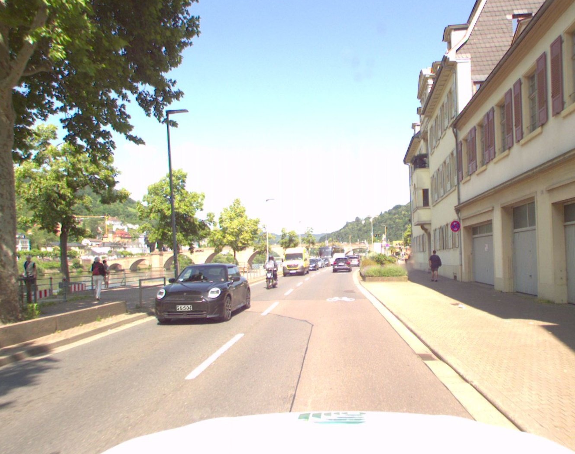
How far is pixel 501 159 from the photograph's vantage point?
14.9 metres

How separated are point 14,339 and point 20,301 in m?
2.61

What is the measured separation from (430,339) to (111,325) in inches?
286

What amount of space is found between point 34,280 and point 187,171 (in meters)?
19.8

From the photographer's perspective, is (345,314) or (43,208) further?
(43,208)

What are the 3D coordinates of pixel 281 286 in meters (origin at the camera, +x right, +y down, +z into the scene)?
(-0.25, 3.19, 22.67)

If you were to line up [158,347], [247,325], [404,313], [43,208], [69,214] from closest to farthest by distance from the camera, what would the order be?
[158,347]
[247,325]
[404,313]
[43,208]
[69,214]

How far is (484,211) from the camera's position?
16.6m

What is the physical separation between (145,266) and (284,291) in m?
14.9

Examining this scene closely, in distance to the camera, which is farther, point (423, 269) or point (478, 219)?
point (423, 269)

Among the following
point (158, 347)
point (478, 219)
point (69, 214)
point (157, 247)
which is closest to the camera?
point (158, 347)

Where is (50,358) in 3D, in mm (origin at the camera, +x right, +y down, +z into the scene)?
(-3694, 2062, 6916)

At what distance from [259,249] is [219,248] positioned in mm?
12181

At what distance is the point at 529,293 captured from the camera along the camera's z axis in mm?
13397

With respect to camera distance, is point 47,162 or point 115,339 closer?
point 115,339

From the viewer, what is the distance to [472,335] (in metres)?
7.11

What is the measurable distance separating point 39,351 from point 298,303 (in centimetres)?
776

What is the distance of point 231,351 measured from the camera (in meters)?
6.77

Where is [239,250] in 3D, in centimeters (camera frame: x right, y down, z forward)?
(-485, 249, 4488)

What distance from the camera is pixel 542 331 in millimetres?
7316

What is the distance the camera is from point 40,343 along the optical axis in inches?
306

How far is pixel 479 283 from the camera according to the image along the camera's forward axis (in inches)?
735

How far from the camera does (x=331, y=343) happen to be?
718 centimetres
